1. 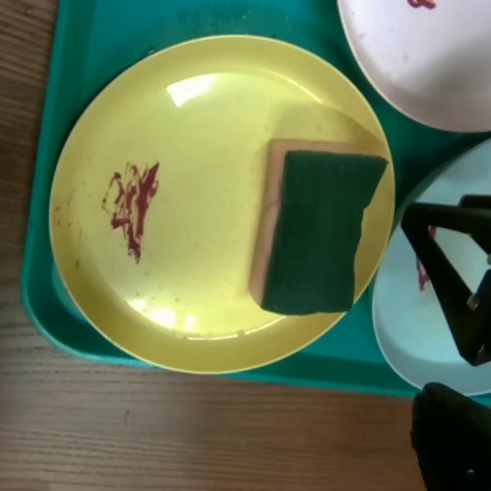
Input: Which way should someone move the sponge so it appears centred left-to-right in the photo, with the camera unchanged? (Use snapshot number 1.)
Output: left
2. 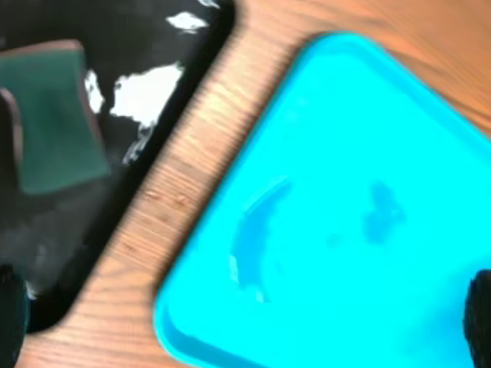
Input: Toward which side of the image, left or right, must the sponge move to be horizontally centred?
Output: right
